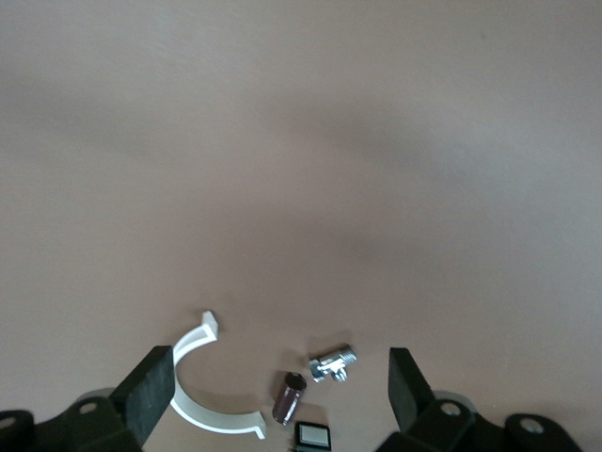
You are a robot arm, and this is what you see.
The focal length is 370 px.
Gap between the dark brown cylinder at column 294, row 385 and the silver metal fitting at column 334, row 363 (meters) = 0.014
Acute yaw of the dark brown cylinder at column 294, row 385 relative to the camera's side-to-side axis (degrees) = 67
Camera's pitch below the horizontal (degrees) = 68
